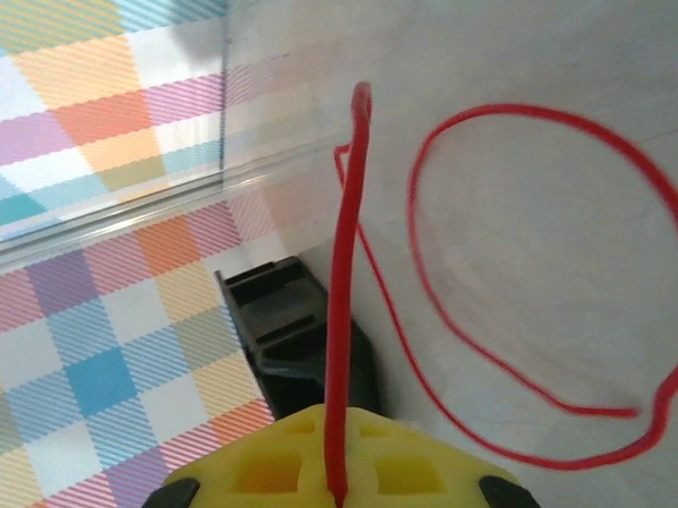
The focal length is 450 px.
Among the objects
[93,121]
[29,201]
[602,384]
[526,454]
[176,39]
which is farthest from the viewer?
[29,201]

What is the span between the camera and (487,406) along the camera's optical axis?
0.206 m

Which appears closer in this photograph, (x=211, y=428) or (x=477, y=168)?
(x=477, y=168)

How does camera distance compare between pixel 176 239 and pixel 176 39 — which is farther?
pixel 176 239

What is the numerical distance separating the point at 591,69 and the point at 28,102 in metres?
0.462

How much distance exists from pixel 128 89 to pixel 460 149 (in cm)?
40.2

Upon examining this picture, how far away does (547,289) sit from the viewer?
5.64 inches

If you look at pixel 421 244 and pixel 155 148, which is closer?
pixel 421 244

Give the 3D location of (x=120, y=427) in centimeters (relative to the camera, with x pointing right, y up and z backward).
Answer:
(-35.4, -28.1, -70.5)

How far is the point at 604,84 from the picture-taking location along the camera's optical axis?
103 millimetres

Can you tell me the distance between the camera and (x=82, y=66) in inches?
15.02

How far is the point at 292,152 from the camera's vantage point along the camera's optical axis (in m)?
0.330

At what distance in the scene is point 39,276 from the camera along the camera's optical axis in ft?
2.333

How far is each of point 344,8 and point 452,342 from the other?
0.521 ft

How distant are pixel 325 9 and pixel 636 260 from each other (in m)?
0.172

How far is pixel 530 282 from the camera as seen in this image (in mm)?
149

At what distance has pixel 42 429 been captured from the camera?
0.676 meters

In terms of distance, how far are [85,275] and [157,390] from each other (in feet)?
0.747

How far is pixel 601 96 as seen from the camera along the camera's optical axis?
0.105 meters

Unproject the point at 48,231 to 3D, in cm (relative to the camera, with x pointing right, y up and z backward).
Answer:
(-46.8, 3.6, -70.2)

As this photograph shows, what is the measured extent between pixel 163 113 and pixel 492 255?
1.526 ft

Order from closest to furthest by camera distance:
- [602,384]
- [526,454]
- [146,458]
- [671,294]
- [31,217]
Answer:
[671,294]
[602,384]
[526,454]
[31,217]
[146,458]

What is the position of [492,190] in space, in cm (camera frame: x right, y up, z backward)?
(5.2, 2.1, -15.0)
